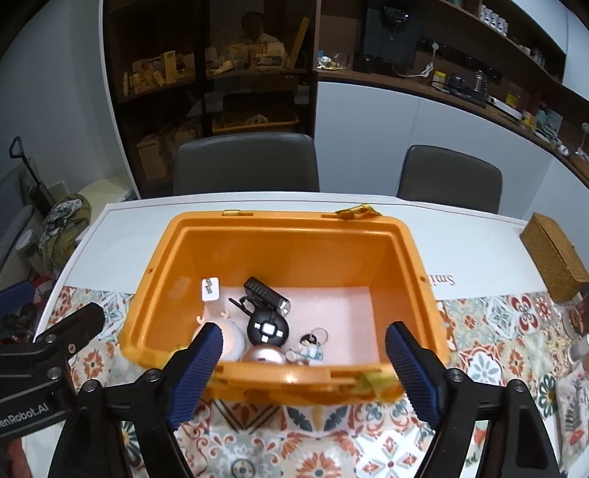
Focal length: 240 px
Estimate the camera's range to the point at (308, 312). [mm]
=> 341 mm.
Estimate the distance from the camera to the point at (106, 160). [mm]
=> 1188 mm.
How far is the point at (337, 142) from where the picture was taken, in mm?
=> 863 mm.
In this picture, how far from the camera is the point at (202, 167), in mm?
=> 579 mm.
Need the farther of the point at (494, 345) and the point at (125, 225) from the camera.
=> The point at (125, 225).
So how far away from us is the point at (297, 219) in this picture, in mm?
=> 285 mm.
